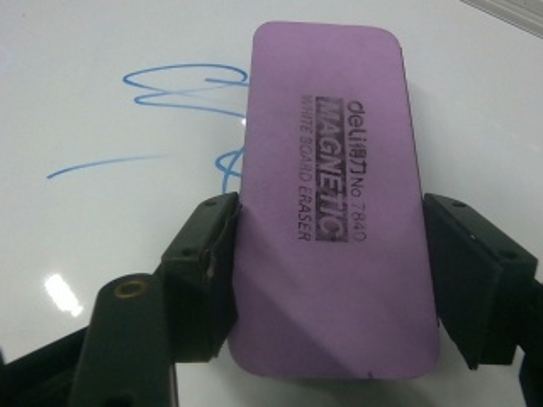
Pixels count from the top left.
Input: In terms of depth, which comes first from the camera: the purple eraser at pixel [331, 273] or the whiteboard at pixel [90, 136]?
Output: the purple eraser
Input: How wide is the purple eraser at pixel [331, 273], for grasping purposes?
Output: 1.8 inches
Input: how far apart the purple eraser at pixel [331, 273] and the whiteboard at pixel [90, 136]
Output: 4.9 inches
